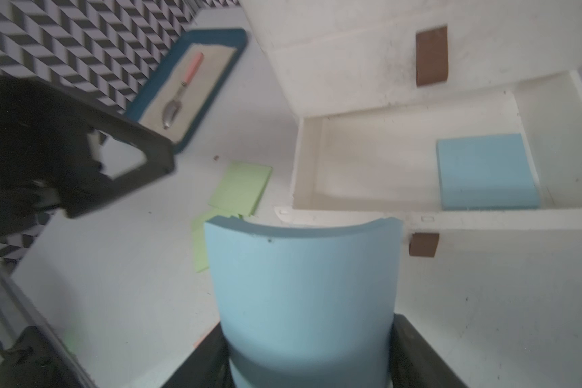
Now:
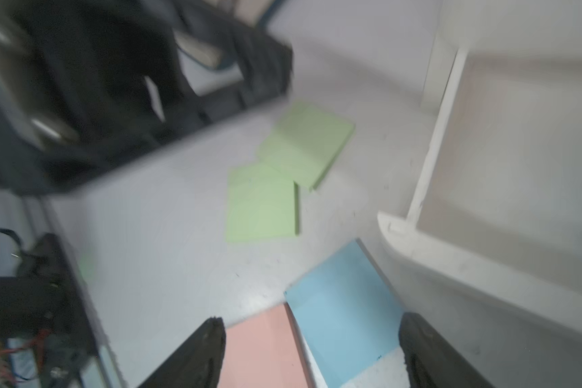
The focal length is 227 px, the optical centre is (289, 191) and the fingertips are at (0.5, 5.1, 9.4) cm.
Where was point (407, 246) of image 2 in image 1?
[289, 218]
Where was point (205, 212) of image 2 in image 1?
[175, 256]
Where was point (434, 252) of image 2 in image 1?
[301, 216]
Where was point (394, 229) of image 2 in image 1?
[283, 212]
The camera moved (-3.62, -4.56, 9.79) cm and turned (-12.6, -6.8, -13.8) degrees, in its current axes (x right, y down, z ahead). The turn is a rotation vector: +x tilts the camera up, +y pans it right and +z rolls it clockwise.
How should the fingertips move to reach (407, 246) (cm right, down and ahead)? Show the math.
Same point in image 1: (289, 218)
Lens distortion: small
Without the rotation = (289, 218) rotated by (12.6, 6.8, 13.8) degrees = (315, 171)
Parallax in x = 315 − 407 = -92 px
Pixels from centre = 315 − 289 = 26 px
Depth = (focal length × move right − pixels from centre × move ahead) ÷ parallax = (227 × (-3.62) − 26 × 9.79) ÷ (-92) = (-821.74 − 254.54) ÷ (-92) = -1076.28 ÷ (-92) = 11.7 cm
Right of the camera = (x − centre x) × depth ÷ focal length = (407 − 289) × 11.7 ÷ 227 = 6.1 cm
Down from the camera = (y − centre y) × depth ÷ focal length = (246 − 191) × 11.7 ÷ 227 = 2.8 cm
Offset = (right, down, depth) − fingertips = (6.1, 2.8, 11.7) − (0.5, 5.1, 9.4) = (5.6, -2.3, 2.3) cm
If I closed now, would that point be between the fingertips? no
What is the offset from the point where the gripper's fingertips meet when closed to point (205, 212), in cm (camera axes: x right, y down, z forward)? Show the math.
Same point in image 1: (175, 256)
Lens distortion: small, but non-square pixels can throw off triangulation
Estimated depth ≈ 25.9 cm
Right of the camera ≈ -9.5 cm
Down from the camera ≈ 2.2 cm
Offset = (right, down, depth) − fingertips = (-9.5, 2.2, 25.9) − (0.5, 5.1, 9.4) = (-10.0, -2.9, 16.5) cm
If I closed now, would that point be between the fingertips? no
